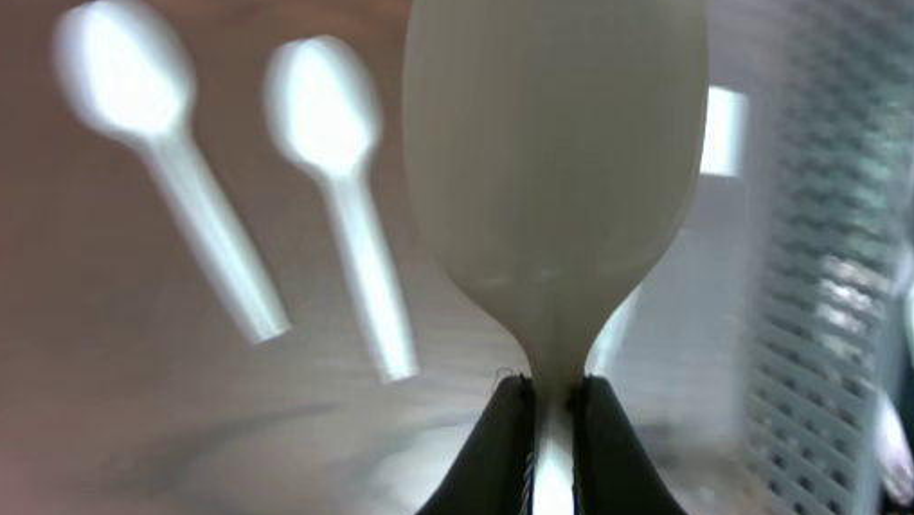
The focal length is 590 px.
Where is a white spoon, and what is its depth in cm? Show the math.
Position in the image: (123, 63)
Edges: (86, 4), (266, 338)
Size in pixels = sqrt((266 - 86)^2 + (338 - 4)^2) = 379 px
Actual size: about 16.9 cm
Depth = focal length * actual size / size in pixels = 590 * 16.9 / 379 = 26.3 cm
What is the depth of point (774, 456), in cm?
29.5
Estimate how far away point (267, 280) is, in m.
0.277
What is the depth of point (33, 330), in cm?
25.9
